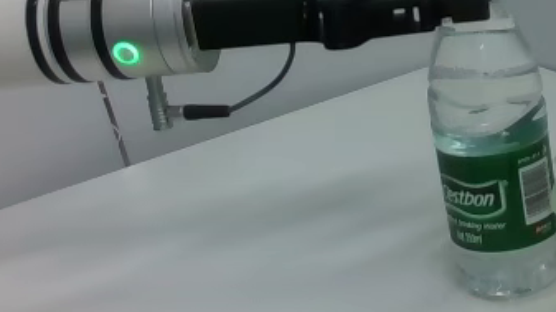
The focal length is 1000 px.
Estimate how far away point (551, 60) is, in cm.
88.6
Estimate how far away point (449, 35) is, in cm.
50.0
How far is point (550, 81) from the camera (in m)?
0.857
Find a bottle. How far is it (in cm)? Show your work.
Location: (484, 83)
Edges: (432, 133), (546, 114)
Size in pixels = √((546 - 432)² + (133 - 114)²) = 116 px
Real size ≈ 5.9 cm
Depth = focal length · real size / size in pixels = 1000 · 5.9 / 116 = 50.9 cm
